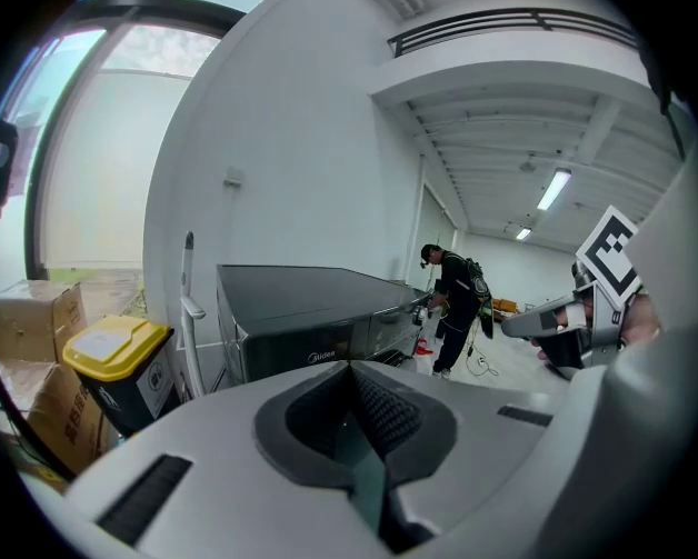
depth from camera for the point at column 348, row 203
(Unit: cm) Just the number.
116.3

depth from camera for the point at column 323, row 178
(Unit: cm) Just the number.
96.5

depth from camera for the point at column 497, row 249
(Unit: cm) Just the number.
444.6

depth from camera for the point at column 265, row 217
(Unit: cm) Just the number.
77.7

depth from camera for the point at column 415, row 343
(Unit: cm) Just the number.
54.0

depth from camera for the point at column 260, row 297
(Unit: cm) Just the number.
27.9

